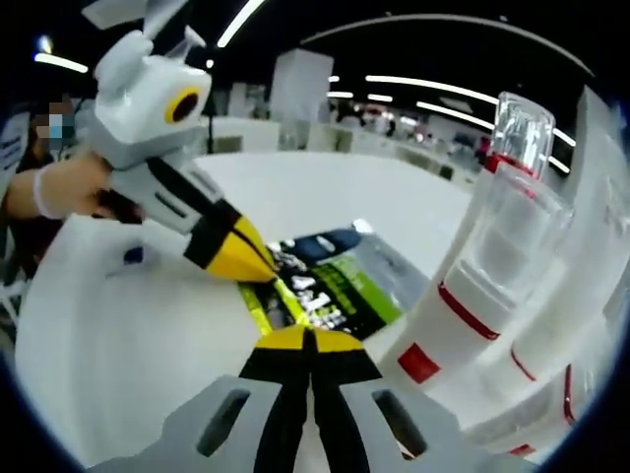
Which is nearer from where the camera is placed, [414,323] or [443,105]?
[414,323]

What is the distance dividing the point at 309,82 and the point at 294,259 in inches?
178.54

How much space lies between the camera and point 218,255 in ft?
0.38

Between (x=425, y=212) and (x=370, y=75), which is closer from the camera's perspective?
(x=425, y=212)

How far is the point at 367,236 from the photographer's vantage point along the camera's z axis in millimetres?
234

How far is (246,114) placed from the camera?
358.9cm

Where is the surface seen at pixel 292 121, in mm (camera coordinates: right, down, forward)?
(-348, -2043, 3296)

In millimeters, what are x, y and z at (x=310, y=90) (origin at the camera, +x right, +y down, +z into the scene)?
(-39, -2987, 3497)

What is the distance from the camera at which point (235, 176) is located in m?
0.36

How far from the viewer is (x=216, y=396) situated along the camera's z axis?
45mm

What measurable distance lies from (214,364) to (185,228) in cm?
8.1

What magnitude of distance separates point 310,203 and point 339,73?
5.02 m

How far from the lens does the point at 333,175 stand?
0.43m

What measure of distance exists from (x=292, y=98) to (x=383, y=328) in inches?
174.22

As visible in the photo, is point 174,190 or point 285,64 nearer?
point 174,190

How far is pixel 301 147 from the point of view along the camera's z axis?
134.56 inches

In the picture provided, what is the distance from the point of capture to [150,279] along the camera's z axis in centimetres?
13.2

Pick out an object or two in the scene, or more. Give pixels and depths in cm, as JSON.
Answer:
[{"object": "small card", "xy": [133, 256], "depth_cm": 14.6}, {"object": "bottle", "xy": [472, 286], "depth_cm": 4.4}, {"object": "green sachet", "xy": [330, 286], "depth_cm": 15.7}, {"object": "table", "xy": [148, 335], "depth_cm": 9.3}]
